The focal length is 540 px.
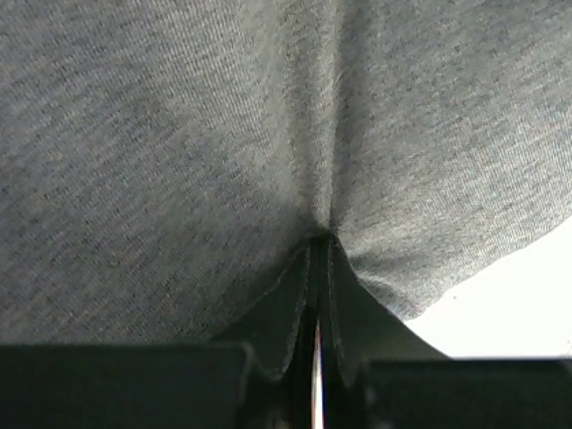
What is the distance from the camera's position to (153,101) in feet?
0.402

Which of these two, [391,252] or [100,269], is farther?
[391,252]

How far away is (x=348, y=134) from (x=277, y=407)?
0.108 meters

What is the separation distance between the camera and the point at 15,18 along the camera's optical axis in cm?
10.8

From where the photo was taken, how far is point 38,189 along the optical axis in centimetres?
12.3

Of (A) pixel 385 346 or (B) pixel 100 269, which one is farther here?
(B) pixel 100 269

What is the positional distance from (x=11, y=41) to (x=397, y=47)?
9.0cm

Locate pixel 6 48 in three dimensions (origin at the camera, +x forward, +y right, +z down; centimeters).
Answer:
(11.0, -5.6, -3.4)

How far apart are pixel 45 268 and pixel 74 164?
0.087 feet

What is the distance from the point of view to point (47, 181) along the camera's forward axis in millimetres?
123

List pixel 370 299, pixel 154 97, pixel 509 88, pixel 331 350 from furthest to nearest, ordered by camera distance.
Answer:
pixel 509 88
pixel 154 97
pixel 370 299
pixel 331 350

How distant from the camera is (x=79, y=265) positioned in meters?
0.134

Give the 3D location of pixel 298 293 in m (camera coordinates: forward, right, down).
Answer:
(0.104, 0.003, 0.015)

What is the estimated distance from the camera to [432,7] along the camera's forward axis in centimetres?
13.4

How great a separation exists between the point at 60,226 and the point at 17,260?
0.012 meters

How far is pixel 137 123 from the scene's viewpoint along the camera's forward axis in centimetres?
12.4

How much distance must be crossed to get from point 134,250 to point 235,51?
5.5cm

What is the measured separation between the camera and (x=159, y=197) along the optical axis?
134mm

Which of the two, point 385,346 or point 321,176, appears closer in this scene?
point 385,346

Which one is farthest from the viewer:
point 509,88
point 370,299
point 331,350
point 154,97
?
point 509,88

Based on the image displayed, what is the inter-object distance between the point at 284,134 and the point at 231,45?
0.089 ft

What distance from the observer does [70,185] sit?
12.5 centimetres

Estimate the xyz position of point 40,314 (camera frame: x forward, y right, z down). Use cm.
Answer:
(13.6, -6.0, 2.4)
